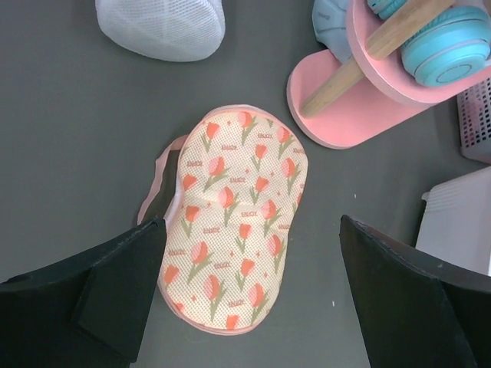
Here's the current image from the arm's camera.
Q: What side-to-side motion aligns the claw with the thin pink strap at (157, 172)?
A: left 13.3 cm
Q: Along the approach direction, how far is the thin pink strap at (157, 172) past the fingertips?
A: 20.4 cm
